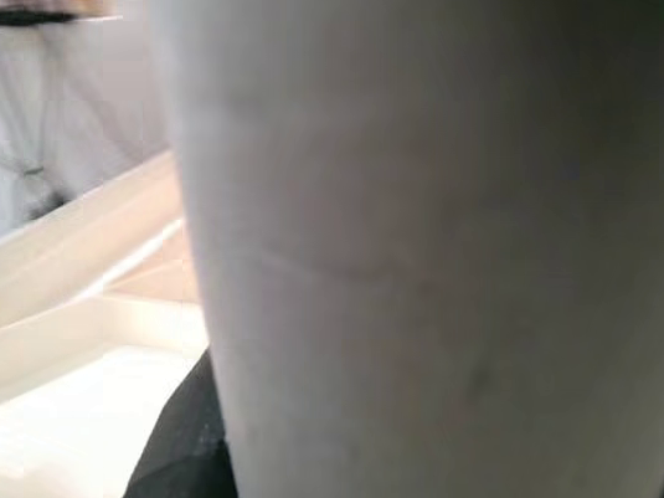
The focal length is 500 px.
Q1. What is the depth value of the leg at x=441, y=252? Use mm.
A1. 46

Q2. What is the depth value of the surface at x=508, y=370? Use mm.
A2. 50

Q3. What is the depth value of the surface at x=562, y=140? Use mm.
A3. 42

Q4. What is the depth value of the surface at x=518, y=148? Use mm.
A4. 42

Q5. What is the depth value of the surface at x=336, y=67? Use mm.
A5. 43

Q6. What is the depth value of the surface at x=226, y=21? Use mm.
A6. 45

